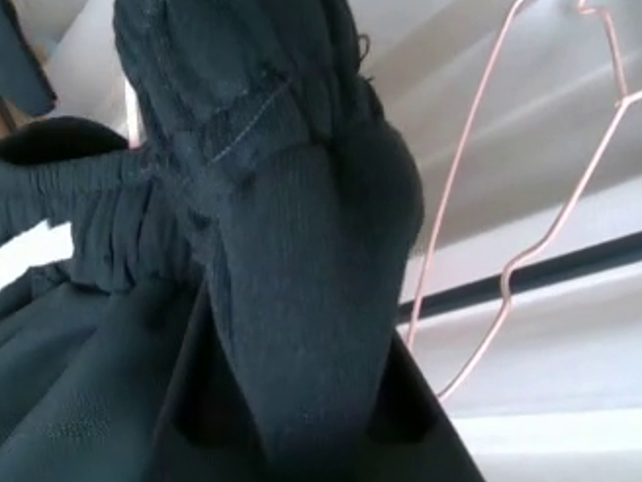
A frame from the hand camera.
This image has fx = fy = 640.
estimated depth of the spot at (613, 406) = 0.758 metres
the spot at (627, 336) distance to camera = 0.728 metres
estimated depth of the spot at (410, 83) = 0.787 metres
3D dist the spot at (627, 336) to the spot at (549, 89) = 0.278 metres
